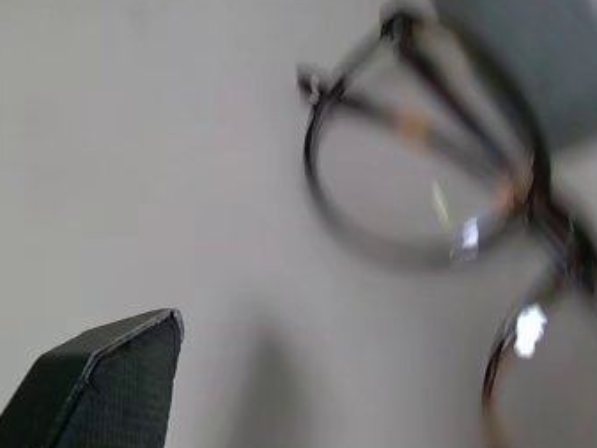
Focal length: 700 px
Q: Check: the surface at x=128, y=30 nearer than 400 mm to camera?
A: yep
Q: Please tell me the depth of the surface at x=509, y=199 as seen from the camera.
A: Maybe 163 mm.
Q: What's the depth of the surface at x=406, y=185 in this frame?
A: It's about 163 mm away.
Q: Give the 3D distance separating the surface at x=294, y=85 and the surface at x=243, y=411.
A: My estimate is 81 mm.
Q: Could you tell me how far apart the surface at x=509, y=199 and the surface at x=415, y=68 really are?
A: Close to 42 mm.
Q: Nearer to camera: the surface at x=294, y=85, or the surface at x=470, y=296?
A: The surface at x=470, y=296 is closest.
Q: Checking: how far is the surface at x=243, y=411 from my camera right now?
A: It's about 132 mm away.
